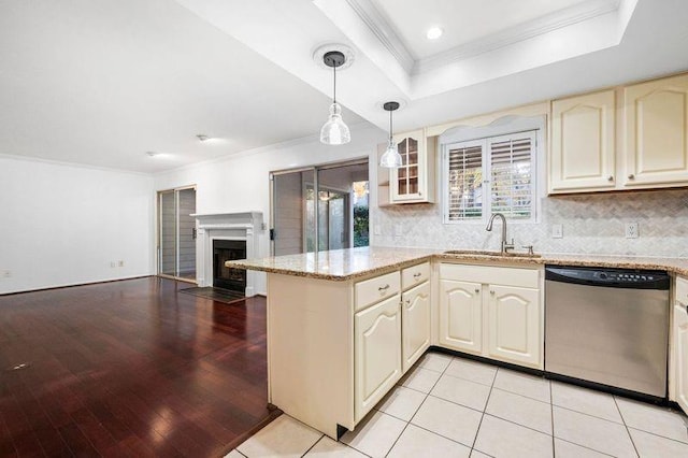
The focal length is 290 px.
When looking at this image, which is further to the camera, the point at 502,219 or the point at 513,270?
the point at 502,219

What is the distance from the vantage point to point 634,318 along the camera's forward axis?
1.85 m

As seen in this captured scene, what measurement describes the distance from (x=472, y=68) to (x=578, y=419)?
234 cm

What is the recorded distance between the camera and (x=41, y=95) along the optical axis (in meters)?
2.78

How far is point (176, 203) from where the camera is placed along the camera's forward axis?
6.29 meters

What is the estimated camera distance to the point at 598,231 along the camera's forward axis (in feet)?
7.76

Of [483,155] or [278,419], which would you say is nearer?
[278,419]

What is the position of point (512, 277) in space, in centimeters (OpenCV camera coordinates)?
(126, 37, 220)

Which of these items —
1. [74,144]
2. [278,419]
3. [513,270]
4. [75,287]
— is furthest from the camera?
[75,287]

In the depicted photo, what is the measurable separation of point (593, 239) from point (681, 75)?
120cm

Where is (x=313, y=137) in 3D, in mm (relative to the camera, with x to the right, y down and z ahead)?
(-431, -1293, 4117)

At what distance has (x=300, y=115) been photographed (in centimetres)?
335

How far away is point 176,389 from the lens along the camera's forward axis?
205cm

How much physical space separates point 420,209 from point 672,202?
188 cm

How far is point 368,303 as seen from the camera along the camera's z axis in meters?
1.61

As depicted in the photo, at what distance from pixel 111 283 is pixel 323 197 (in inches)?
194

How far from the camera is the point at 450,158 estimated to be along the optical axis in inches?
120

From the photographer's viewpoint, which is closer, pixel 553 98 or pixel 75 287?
pixel 553 98

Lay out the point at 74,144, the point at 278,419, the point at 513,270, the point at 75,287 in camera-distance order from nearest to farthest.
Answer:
the point at 278,419 < the point at 513,270 < the point at 74,144 < the point at 75,287

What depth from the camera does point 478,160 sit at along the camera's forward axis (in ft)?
9.55

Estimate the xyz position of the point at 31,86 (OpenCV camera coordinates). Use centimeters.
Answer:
(-279, -127, 262)

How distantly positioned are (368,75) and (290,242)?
3.08 metres

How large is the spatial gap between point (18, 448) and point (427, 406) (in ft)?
7.26
